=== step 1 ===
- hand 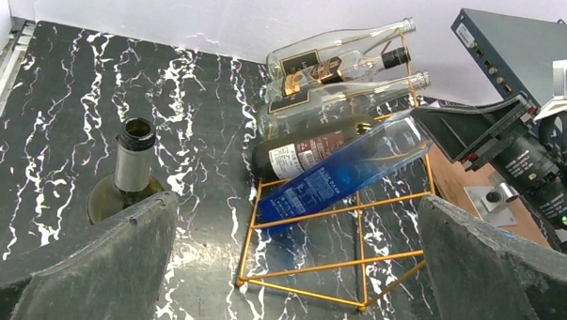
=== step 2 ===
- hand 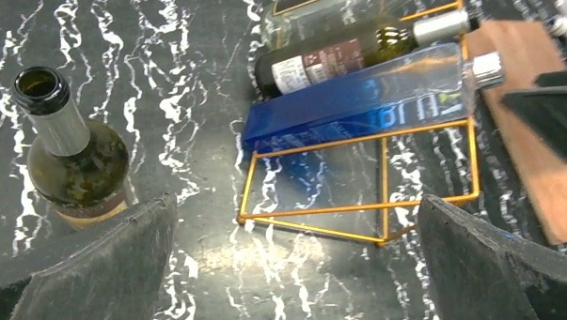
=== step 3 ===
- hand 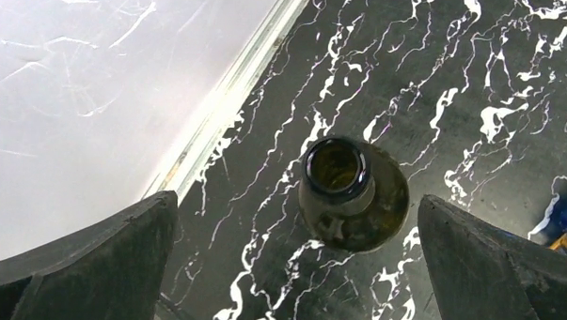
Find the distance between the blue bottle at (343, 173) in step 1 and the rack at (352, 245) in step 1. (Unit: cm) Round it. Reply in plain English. Close to 20 cm.
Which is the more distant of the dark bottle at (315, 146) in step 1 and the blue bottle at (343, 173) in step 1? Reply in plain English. The dark bottle, by depth.
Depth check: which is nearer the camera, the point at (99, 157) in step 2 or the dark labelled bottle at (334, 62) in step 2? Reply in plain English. Pretty sure it's the point at (99, 157) in step 2.
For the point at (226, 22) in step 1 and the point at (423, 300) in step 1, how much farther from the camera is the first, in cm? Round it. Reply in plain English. My estimate is 17 cm.
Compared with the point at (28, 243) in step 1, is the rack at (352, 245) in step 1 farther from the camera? yes
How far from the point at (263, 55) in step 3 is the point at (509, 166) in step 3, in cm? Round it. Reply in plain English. My estimate is 31 cm.
